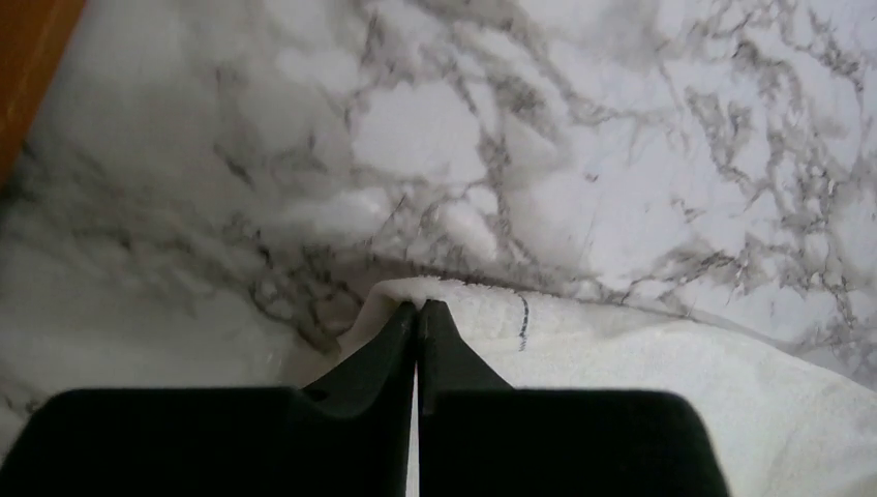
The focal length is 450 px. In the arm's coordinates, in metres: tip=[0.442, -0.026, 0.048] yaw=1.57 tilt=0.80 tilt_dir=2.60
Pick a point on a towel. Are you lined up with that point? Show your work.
Towel: pixel (790, 416)
Where the gripper would land if lowered straight down: (382, 284)
Offset right in the picture ≈ 0.383 m
Offset up in the picture ≈ -0.177 m
Picture right, in the arm's axes = (cos(yaw), sin(yaw)) = (cos(1.57), sin(1.57)) = (0.001, 1.000)
Picture up, in the arm's axes = (-sin(yaw), cos(yaw)) = (-1.000, 0.001)
Move = offset right × picture right + offset up × picture up = 0.383 × (0.001, 1.000) + (-0.177) × (-1.000, 0.001) = (0.177, 0.383) m
New position = tip + move = (0.442, -0.026) + (0.177, 0.383) = (0.619, 0.357) m
Length of the move = √(0.177² + 0.383²) = 0.422 m
Lined up (within 0.02 m)? 0.422 ≥ 0.02, so no
